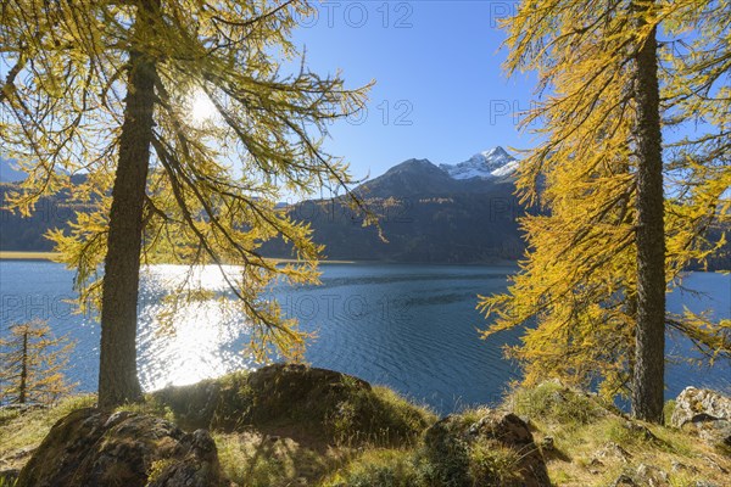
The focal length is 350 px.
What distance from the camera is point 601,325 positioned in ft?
29.6

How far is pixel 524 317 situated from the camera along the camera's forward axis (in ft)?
22.7

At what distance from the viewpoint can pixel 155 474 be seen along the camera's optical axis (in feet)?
10.3

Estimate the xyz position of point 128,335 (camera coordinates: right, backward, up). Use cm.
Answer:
(-411, -602, -159)

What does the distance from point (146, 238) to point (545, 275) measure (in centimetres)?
853

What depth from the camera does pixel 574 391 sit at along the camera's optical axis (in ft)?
22.6

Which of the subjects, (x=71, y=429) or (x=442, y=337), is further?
(x=442, y=337)

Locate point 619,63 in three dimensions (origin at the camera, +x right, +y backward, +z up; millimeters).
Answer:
(4416, -6039, 3124)

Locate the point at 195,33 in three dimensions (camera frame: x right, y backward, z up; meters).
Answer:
(-1.84, -3.77, 2.28)

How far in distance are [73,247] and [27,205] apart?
1048mm

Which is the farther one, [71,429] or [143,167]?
[143,167]

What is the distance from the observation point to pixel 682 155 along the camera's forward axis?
6602 mm

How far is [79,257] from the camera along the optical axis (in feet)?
21.8

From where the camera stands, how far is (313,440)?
19.1 ft

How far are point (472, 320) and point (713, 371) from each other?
76.1 feet

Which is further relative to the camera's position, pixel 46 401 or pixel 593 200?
pixel 46 401

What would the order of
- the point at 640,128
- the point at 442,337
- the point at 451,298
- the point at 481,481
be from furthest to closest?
the point at 451,298, the point at 442,337, the point at 640,128, the point at 481,481

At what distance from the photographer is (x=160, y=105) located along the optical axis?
5875 millimetres

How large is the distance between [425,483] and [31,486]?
3.87 meters

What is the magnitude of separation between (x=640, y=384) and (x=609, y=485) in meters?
3.29

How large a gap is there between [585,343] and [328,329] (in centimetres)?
3467

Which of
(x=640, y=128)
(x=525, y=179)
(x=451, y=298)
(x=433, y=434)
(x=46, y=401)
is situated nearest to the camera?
(x=433, y=434)

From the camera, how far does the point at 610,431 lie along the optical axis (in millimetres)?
5133
